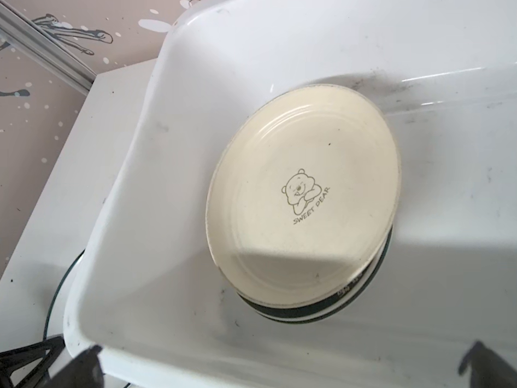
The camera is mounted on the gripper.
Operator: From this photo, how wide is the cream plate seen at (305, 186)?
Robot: around 191 mm
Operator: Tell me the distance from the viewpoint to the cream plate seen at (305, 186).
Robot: around 348 mm
